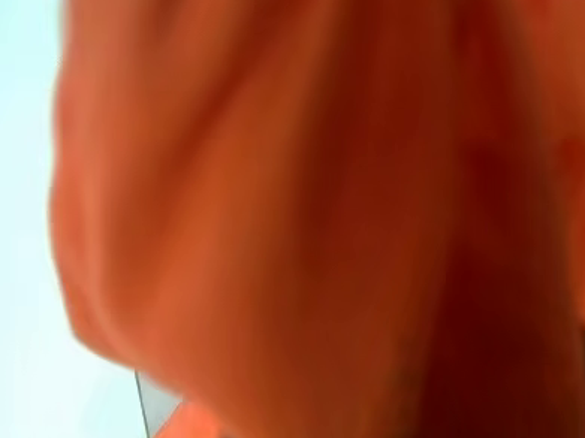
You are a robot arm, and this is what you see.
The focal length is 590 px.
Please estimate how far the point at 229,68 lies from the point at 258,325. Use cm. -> 4.1 cm
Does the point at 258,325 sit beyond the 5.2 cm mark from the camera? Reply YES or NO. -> YES
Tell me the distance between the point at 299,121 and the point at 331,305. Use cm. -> 2.8 cm
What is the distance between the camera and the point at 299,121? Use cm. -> 8.9 cm
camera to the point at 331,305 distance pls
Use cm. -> 8.2 cm
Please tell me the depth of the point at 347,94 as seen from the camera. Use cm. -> 9.0 cm
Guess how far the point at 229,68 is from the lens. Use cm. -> 9.5 cm
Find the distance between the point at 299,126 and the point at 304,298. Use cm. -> 2.6 cm
